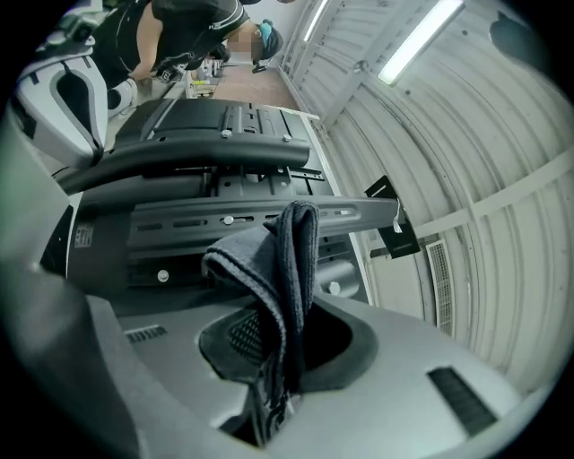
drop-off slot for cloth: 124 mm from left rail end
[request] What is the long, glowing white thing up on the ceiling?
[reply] It's a tube-style ceiling light.
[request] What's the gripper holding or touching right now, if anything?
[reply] It looks to be holding a dark, bluish-grey folded cloth.
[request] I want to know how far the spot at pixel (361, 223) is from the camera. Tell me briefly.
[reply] Approximately 0.251 meters.
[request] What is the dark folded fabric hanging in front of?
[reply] A black slotted metal bar
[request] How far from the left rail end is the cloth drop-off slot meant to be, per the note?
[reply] The note puts it at 124 mm from the left rail end.
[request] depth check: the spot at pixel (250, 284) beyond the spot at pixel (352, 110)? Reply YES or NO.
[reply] NO
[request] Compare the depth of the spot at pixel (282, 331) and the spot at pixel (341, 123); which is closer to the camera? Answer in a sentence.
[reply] The nearer one is the spot at pixel (282, 331).
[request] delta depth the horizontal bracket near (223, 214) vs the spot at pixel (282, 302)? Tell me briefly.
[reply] Around 0.095 meters deeper.
